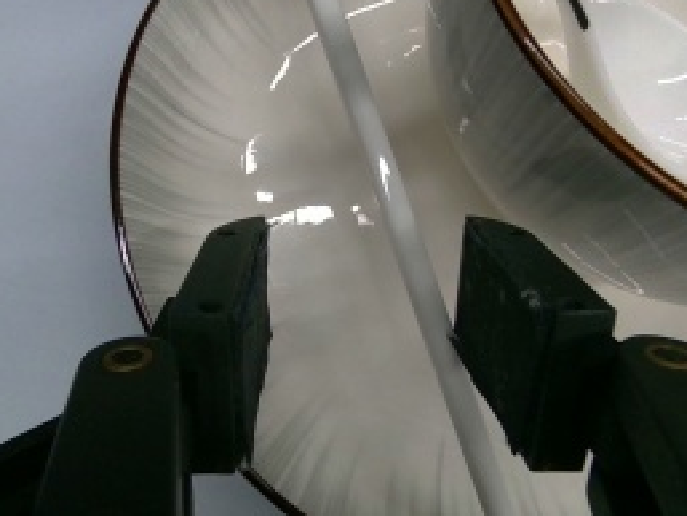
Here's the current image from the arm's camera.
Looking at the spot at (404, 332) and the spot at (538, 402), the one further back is the spot at (404, 332).
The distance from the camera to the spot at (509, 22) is 8 cm.
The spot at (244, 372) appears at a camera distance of 8 cm.
